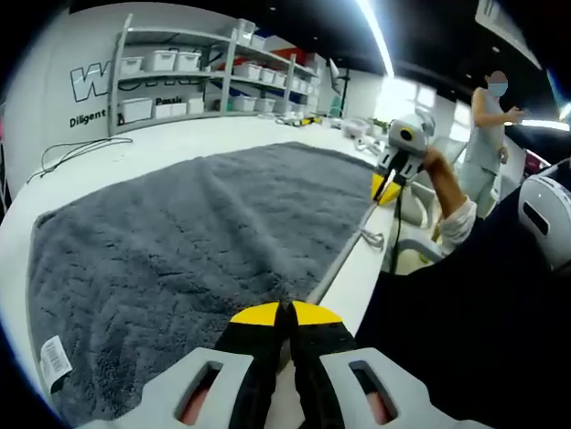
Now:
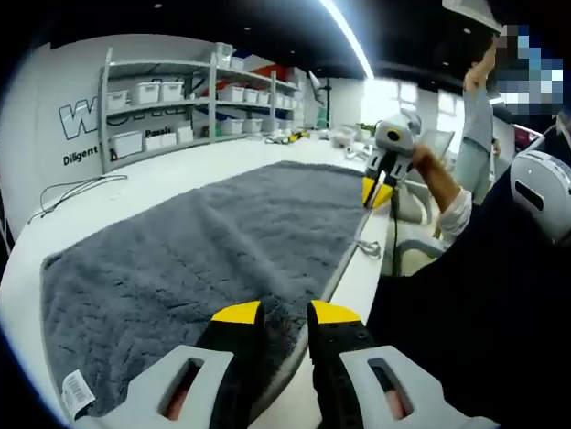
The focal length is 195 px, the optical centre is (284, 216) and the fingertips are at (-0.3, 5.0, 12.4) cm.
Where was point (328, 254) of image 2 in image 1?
[332, 238]
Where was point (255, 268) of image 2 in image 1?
[256, 242]
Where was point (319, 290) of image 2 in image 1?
[320, 273]
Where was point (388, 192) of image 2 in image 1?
[395, 190]
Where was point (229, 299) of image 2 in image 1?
[226, 272]
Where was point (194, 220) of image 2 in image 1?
[197, 187]
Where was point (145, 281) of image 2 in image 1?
[138, 245]
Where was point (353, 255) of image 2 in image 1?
[356, 243]
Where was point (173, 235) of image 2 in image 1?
[173, 200]
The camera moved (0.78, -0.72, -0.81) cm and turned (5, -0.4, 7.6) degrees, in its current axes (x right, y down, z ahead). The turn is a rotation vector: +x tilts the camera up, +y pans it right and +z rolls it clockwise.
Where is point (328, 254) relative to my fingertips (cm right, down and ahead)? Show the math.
In image 1: (332, 238)
Lens distortion: small
With the camera's turn undone = (332, 238) rotated by (-5, 0.4, -7.6) degrees = (338, 249)
Disparity in x = 338 - 328 = 10 px
Pixels from centre = 338 - 284 = 54 px
Depth = (focal length * move right - pixels from centre * move ahead) / disparity = (195 * 0.78 - 54 * (-0.81)) / 10 = (152.1 - (-43.74)) / 10 = 195.84 / 10 = 19.6 cm
Right of the camera ≈ 4.6 cm
Down from the camera ≈ 3.9 cm
Offset = (right, down, depth) - fingertips = (4.6, 3.9, 19.6) - (-0.3, 5.0, 12.4) = (4.9, -1.1, 7.2) cm
Between the fingers? no
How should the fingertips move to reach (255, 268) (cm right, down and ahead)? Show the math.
In image 1: (256, 242)
Lens distortion: small
With the camera's turn undone = (256, 242) rotated by (-5, 0.4, -7.6) degrees = (262, 263)
Disparity in x = 262 - 255 = 7 px, too small to triangulate
Depth ≈ 18.2 cm
Right of the camera = (x - centre x) * depth / focal length = (255 - 284) * 18.2 / 195 = -2.7 cm
Down from the camera = (y - centre y) * depth / focal length = (268 - 216) * 18.2 / 195 = 4.9 cm
Offset = (right, down, depth) - fingertips = (-2.7, 4.9, 18.2) - (-0.3, 5.0, 12.4) = (-2.4, -0.1, 5.8) cm
Between the fingers? no
